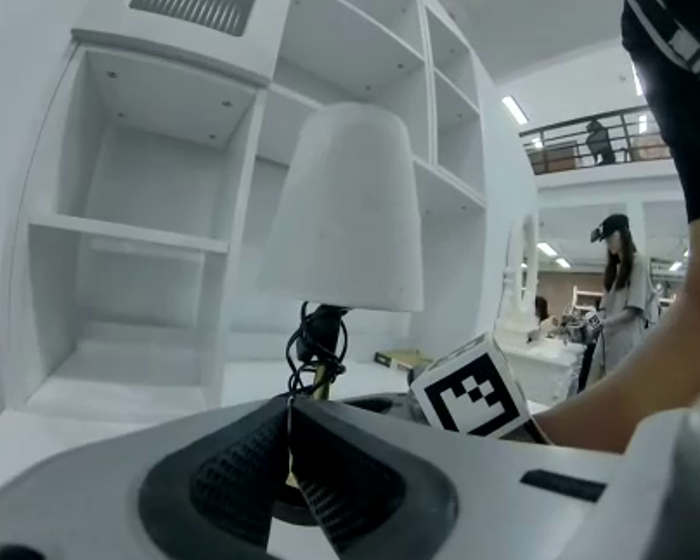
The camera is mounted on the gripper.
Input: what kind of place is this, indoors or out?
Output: indoors, large room with a railed upper level
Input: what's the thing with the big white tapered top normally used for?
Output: lighting a room or desk
Input: Give me the range from the camera to the shade located at (347, 214).
Output: 18.0 centimetres.
Input: What's the depth of the spot at pixel (94, 288) in this frame?
Output: 35.6 centimetres.
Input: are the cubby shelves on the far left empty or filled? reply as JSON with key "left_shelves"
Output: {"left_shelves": "empty"}
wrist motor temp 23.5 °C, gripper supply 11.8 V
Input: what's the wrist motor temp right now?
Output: 23.5 °C
